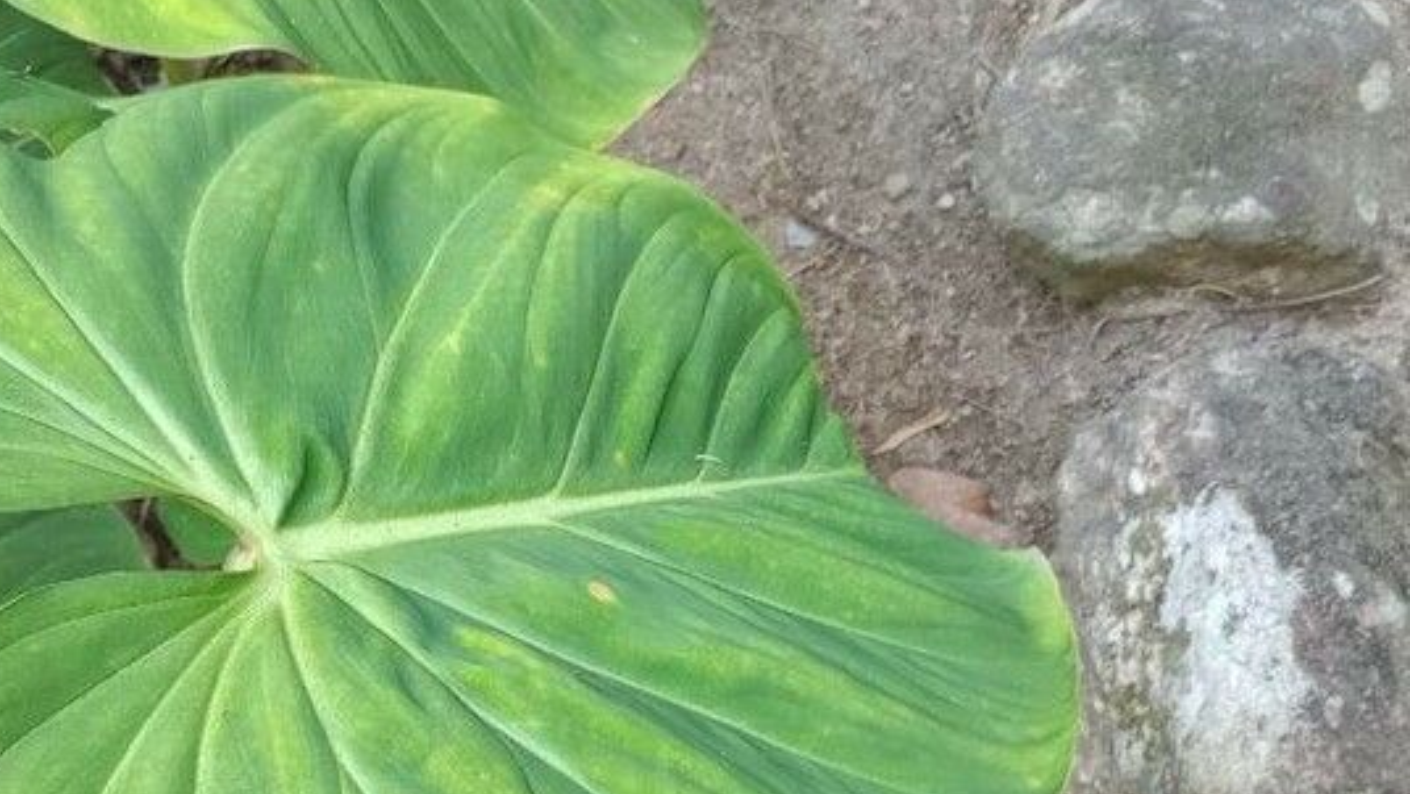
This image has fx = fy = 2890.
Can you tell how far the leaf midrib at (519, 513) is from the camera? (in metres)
1.110 m
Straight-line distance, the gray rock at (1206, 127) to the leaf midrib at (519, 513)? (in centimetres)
50.8 cm
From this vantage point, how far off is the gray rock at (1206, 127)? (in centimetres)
143.4 cm
